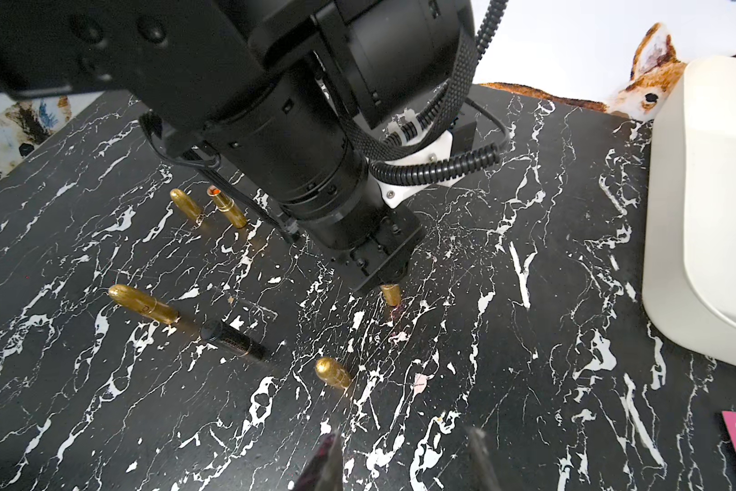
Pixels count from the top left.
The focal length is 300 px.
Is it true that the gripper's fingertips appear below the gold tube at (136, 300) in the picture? Yes
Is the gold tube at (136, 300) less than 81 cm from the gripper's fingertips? Yes
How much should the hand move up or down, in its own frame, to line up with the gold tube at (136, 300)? 6.7 cm down
